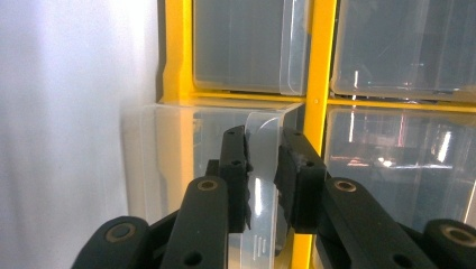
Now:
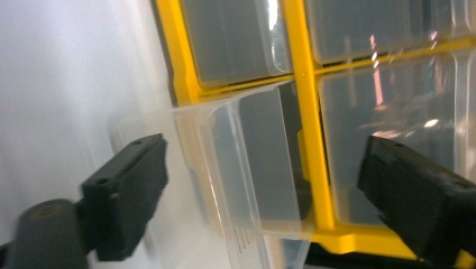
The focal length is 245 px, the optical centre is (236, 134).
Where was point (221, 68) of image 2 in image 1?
[223, 71]
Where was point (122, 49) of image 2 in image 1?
[111, 20]
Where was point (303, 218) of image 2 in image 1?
[277, 254]
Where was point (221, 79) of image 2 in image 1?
[220, 82]
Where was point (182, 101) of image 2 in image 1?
[169, 97]
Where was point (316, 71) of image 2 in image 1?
[329, 100]
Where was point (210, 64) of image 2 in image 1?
[211, 63]
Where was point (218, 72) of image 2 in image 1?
[218, 74]
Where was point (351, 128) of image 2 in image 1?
[353, 170]
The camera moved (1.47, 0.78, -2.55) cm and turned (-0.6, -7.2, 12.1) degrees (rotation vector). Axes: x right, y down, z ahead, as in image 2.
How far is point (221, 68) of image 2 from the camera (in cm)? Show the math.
Same point in image 1: (223, 71)
Lens distortion: small
Corrected for the turn = (223, 71) rotated by (0.6, 7.2, -12.1) degrees = (240, 69)
Disparity in x = 240 − 221 = 19 px
Pixels from centre = 240 − 236 = 4 px
Depth = (focal length × move right − pixels from centre × move ahead) ÷ disparity = (245 × 1.47 − 4 × (-2.55)) ÷ 19 = (360.15 − (-10.2)) ÷ 19 = 370.35 ÷ 19 = 19.5 cm
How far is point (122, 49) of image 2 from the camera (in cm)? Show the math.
Same point in image 1: (111, 20)
Lens distortion: small
Corrected for the turn = (111, 20) rotated by (0.6, 7.2, -12.1) degrees = (127, 48)
Disparity in x = 127 − 122 = 5 px, too small to triangulate
Depth ≈ 17.2 cm
